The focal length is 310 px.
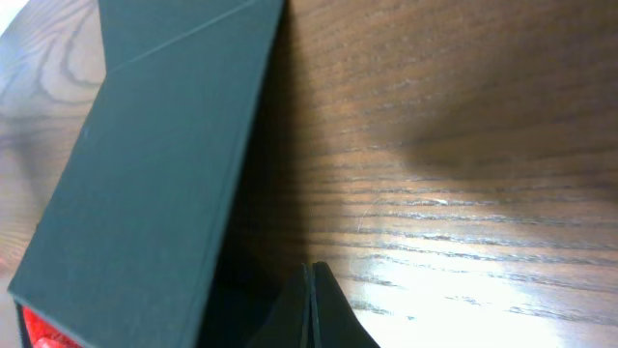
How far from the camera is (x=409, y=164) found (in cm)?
13.2

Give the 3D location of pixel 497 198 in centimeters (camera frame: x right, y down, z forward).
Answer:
(7.1, 1.0, 11.5)

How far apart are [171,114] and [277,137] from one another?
2.38 inches

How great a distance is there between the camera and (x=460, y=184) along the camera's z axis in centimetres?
12.2

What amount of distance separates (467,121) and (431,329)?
0.088 m

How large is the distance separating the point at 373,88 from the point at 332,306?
0.099 meters

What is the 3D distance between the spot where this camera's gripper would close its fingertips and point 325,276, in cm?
1.4

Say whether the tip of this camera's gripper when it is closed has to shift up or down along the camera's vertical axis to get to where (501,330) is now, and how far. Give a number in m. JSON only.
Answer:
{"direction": "down", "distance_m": 0.025}

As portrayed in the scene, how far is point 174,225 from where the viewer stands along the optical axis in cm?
13.4

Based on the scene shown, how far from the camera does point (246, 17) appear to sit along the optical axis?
17.0 cm

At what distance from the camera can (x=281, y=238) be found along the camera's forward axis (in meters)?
0.176

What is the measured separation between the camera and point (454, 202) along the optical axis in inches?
4.86

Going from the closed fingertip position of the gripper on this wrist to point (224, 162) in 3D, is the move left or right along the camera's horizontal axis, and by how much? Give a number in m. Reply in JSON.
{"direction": "left", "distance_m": 0.034}

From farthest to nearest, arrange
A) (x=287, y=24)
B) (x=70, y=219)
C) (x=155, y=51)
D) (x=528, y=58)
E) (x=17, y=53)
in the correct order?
(x=17, y=53), (x=155, y=51), (x=70, y=219), (x=287, y=24), (x=528, y=58)

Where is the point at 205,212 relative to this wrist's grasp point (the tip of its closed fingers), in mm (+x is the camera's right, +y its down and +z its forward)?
(-40, -19, 31)

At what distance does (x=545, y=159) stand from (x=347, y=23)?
0.316ft

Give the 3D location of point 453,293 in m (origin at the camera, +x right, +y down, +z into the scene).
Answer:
(0.060, 0.049, 0.126)

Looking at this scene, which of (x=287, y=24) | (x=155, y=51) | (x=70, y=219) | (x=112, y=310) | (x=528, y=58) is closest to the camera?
(x=528, y=58)

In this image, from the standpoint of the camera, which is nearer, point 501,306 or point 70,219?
point 501,306

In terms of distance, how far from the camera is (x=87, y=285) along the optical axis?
0.511 feet

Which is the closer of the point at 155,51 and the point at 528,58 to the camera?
the point at 528,58

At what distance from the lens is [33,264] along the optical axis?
203 mm

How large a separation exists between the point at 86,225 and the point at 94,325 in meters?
0.065

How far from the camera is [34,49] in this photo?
37.3 cm

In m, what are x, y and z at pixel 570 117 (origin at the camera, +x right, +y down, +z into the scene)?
(0.086, -0.018, 0.101)

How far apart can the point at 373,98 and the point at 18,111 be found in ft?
1.703

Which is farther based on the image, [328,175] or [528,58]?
[328,175]
